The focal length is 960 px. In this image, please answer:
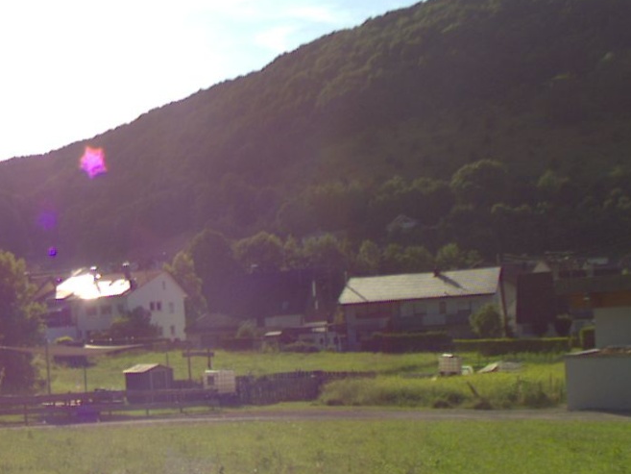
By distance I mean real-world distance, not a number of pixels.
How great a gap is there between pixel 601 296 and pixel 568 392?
7.86m

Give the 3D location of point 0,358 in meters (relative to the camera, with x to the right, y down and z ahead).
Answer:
(-17.20, 6.37, 50.78)

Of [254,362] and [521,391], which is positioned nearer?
[521,391]

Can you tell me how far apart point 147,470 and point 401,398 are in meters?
28.5

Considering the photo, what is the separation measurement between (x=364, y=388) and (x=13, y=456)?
28790 mm

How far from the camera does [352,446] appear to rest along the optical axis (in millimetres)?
20339

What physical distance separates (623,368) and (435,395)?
7.33m

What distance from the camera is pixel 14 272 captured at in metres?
56.3

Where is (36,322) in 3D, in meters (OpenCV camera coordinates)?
(-15.74, 4.59, 52.96)

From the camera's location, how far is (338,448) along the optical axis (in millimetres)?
19942

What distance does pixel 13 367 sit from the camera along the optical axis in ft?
168

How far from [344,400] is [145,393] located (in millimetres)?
10968

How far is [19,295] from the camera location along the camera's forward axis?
5279 cm

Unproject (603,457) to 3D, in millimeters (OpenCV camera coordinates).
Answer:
(5045, 3945, 19096)

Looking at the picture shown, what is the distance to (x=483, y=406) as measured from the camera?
1541 inches

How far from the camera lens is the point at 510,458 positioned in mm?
18702

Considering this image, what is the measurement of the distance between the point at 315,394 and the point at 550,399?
10.5 m

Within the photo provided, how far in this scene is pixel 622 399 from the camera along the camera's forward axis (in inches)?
1454

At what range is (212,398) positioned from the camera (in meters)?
38.0
